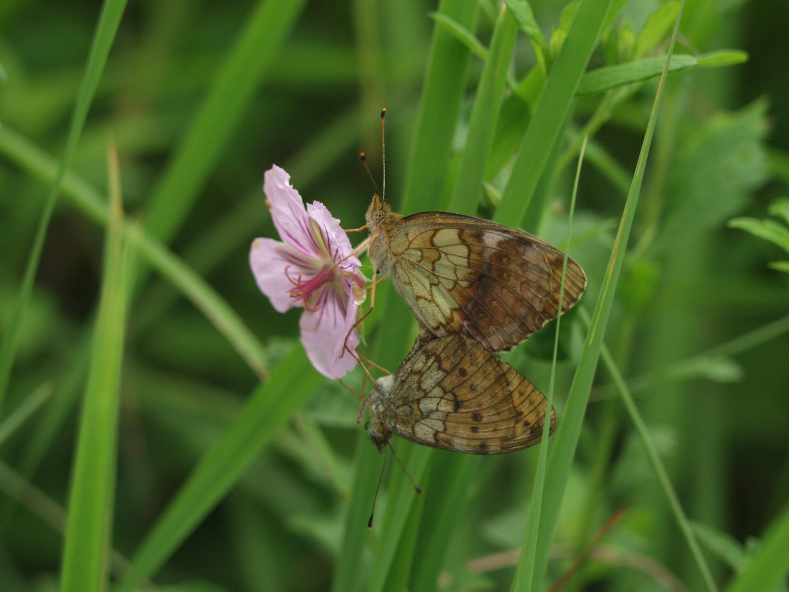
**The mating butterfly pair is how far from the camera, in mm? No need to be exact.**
162 mm

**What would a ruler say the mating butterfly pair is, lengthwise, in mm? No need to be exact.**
36 mm

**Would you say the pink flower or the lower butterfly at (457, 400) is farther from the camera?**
the pink flower

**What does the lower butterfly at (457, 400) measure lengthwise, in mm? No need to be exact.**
28 mm

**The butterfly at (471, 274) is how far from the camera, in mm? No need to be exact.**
163 mm

